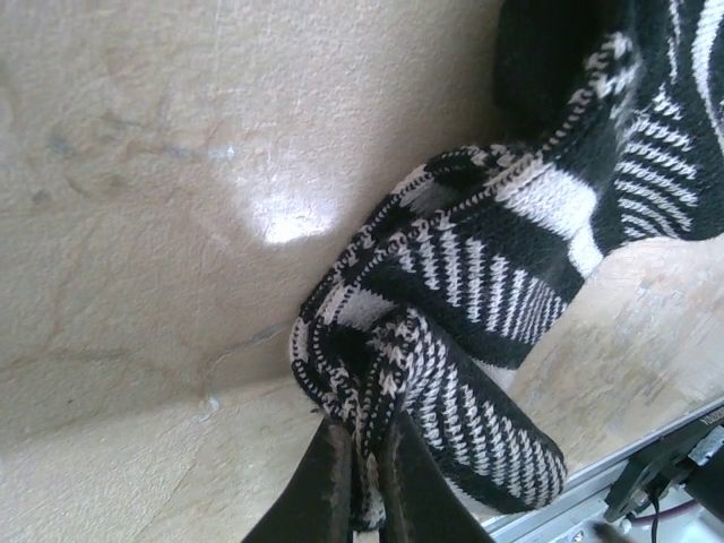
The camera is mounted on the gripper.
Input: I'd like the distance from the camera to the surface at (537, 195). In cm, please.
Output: The depth of the surface at (537, 195) is 7.6 cm.
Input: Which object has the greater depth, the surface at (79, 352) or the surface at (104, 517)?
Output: Between the surface at (79, 352) and the surface at (104, 517), the more distant from the lens is the surface at (104, 517).
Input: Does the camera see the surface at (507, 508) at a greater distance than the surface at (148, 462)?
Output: yep
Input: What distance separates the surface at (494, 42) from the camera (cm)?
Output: The distance between the camera and the surface at (494, 42) comes out to 8.5 cm.
